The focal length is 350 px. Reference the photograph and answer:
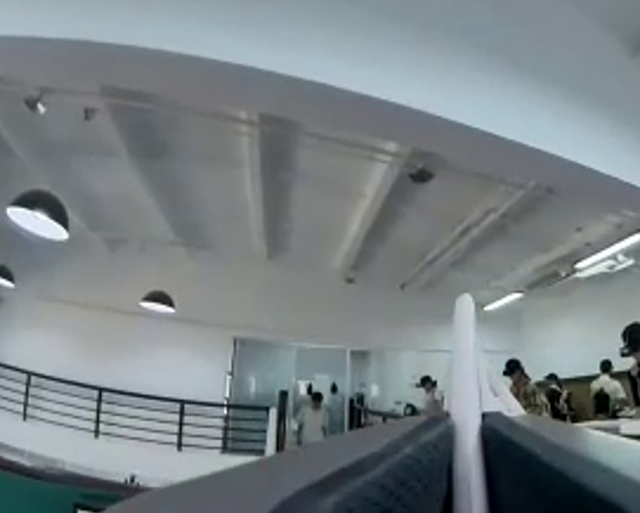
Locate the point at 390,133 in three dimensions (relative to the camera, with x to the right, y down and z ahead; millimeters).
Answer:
(236, -444, 1230)

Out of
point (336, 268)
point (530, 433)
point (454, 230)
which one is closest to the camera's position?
point (530, 433)

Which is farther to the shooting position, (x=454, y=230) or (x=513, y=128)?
(x=454, y=230)

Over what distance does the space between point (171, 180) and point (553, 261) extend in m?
5.045

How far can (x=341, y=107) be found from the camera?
1.163m

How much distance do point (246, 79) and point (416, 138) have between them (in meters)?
0.612

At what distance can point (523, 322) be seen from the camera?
4997mm

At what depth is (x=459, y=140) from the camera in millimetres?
1198

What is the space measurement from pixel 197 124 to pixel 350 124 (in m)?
2.680

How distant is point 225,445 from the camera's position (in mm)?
5256

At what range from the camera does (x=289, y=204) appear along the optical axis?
463.1 cm

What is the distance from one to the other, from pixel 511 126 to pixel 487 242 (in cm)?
356.0

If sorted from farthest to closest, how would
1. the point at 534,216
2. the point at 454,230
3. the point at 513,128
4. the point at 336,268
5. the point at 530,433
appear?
the point at 336,268 → the point at 454,230 → the point at 534,216 → the point at 513,128 → the point at 530,433

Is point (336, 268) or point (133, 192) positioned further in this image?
point (336, 268)

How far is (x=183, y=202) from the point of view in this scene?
4.670 metres

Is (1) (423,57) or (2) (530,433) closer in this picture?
(2) (530,433)

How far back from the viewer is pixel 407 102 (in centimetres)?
111.8

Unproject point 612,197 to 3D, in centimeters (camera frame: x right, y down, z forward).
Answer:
(136.8, -28.9, 129.1)

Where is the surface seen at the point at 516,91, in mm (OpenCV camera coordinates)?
(792, -726, 1266)

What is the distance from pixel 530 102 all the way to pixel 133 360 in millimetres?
5750

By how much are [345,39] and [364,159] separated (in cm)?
249.2

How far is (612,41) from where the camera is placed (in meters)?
1.651

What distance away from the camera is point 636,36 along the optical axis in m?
1.591
